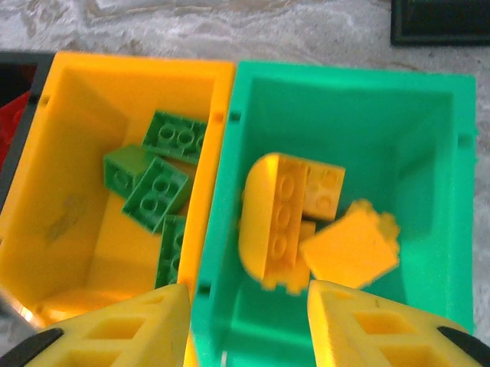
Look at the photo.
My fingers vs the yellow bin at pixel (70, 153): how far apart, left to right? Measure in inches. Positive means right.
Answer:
-5
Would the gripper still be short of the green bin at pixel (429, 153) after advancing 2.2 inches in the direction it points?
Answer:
yes
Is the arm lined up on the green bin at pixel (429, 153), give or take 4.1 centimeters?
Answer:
no
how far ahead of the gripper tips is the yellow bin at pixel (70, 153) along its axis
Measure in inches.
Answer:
5
